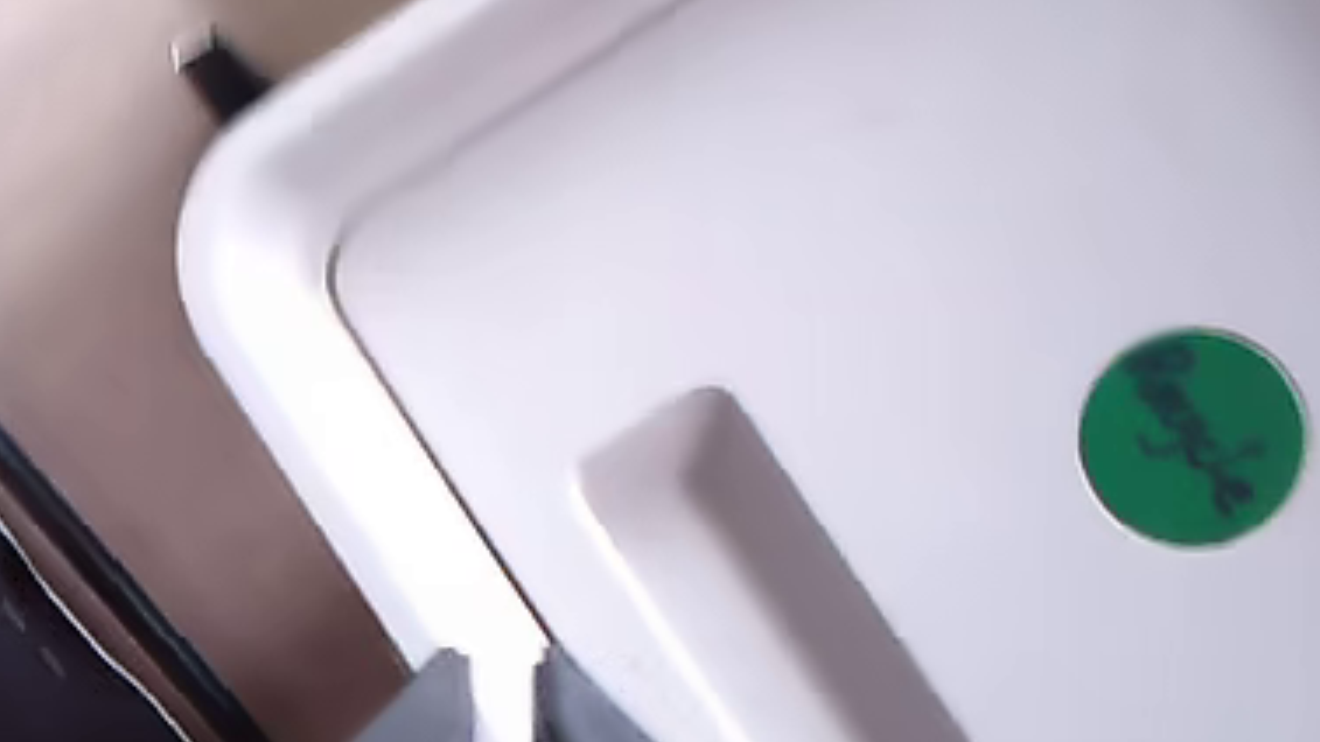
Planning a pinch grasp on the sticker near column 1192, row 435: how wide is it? The sticker near column 1192, row 435: about 35 millimeters.
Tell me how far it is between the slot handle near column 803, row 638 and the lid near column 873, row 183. I get 75 millimeters.
